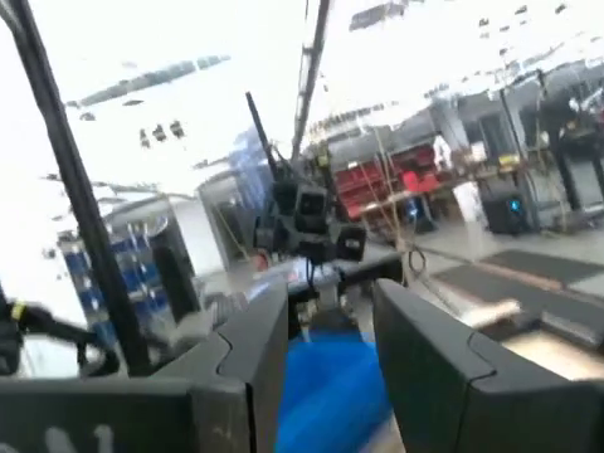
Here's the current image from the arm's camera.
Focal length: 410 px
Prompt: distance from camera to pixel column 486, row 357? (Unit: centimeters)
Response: 6.6

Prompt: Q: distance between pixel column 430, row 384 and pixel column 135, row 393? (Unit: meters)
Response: 0.059

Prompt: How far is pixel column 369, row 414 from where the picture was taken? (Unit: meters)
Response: 0.406

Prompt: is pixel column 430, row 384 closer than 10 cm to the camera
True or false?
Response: True

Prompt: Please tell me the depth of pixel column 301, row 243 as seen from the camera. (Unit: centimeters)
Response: 66.7

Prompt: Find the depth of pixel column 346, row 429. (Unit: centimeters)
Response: 39.8

